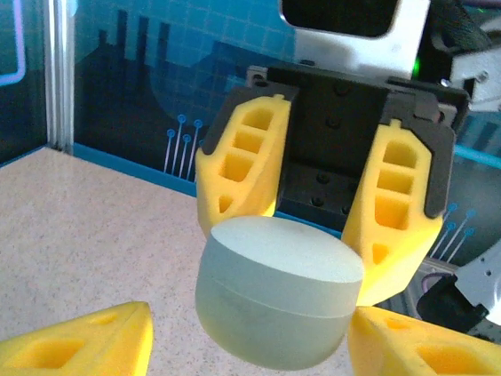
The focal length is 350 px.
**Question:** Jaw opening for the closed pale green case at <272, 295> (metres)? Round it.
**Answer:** 0.04 metres

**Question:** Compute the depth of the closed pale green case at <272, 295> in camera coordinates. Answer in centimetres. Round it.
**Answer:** 7 centimetres

